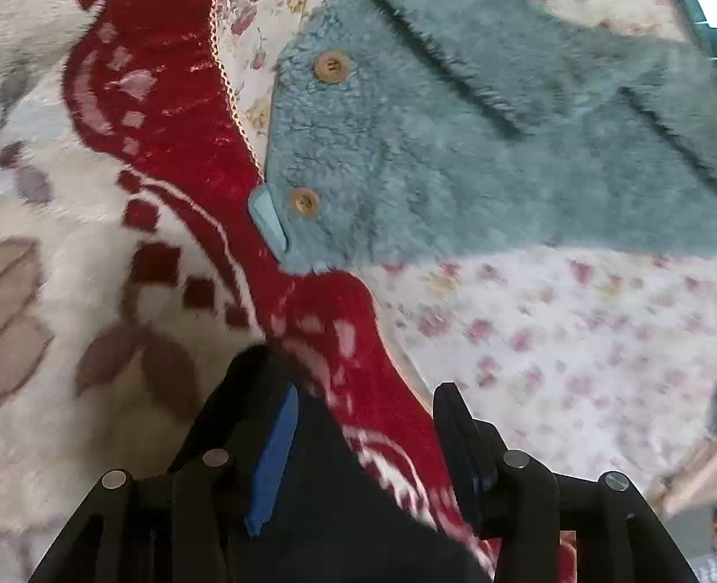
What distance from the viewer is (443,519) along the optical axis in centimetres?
31.6

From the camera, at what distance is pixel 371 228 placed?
27.5 centimetres

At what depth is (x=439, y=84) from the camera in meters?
0.25

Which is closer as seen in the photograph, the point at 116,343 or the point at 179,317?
the point at 116,343

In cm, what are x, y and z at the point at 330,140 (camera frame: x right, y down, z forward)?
(-2.2, -11.8, 25.8)

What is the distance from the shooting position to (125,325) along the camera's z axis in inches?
5.68

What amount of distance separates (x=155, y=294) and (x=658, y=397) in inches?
27.73

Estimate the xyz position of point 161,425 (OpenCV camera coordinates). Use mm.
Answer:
(-93, 62, 140)

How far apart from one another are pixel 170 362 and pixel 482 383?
1.066ft

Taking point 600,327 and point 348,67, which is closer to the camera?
point 348,67

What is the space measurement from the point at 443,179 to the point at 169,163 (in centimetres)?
20.2

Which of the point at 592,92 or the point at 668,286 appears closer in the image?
the point at 592,92

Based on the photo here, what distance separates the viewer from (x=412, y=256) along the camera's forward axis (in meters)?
0.28

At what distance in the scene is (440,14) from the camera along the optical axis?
21.5cm

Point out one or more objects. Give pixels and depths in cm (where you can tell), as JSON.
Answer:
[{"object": "black pants", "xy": [346, 535]}, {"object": "teal fleece garment", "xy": [485, 132], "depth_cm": 26.2}, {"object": "floral sheet", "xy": [571, 346], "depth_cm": 37.8}]

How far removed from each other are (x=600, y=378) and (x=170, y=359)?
52.3 cm

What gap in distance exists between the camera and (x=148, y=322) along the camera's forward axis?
0.509 ft

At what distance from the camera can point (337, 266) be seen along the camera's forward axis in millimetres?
295
